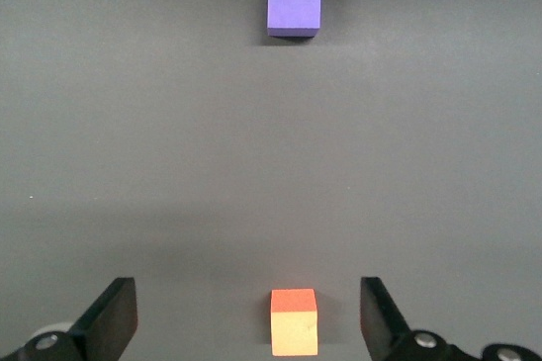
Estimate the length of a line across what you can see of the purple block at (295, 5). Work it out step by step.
Real span ≈ 5.9 cm
Opposite edges: (268, 5), (319, 5)
Span in the image = 319 - 268 = 51 px
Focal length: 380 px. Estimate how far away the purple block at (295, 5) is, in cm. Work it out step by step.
Depth = focal length · real span / span in the image = 380 · 5.9 / 51 = 44.0 cm
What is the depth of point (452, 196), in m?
0.525
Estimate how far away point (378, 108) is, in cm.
51.1
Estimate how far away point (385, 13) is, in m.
0.493
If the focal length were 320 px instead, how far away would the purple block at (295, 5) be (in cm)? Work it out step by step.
Depth = focal length · real span / span in the image = 320 · 5.9 / 51 = 37.0 cm
